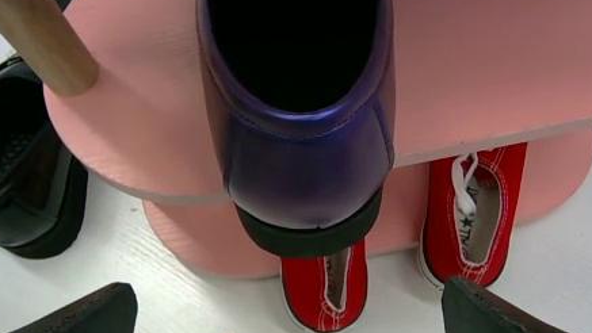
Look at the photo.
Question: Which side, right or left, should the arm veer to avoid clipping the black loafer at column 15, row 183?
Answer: right

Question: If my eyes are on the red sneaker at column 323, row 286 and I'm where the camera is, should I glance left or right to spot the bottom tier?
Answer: left

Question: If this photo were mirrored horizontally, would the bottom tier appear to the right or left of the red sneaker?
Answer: right

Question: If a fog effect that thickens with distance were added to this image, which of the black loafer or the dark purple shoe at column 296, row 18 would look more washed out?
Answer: the black loafer

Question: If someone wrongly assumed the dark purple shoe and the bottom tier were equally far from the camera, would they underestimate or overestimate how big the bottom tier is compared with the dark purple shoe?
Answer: underestimate

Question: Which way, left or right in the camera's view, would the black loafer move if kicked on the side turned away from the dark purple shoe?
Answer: right

